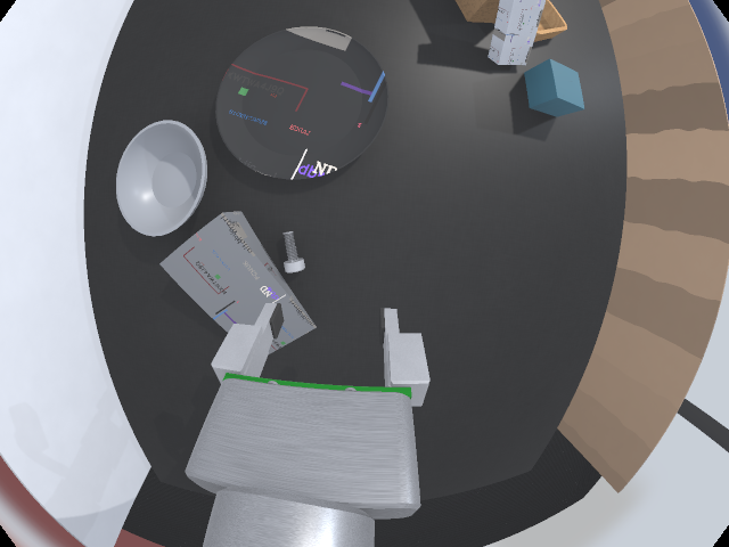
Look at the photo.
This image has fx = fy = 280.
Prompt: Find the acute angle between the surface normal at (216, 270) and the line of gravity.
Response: 20°.

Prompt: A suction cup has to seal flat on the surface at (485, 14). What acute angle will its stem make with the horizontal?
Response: 0°.

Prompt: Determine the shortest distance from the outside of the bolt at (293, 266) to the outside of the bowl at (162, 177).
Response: 3 inches.

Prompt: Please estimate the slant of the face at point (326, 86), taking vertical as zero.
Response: 90°.

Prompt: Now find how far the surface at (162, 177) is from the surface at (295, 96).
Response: 6 inches.

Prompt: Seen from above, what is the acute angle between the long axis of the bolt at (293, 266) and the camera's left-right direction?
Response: 82°.

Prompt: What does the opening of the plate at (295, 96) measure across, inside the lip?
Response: 6 inches.

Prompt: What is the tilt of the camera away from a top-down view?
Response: 16°.

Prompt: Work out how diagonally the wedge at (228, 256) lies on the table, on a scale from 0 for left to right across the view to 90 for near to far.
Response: 60°.

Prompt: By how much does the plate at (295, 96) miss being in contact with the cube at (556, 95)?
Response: 7 inches.

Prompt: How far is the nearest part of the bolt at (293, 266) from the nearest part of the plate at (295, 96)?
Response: 2 inches.

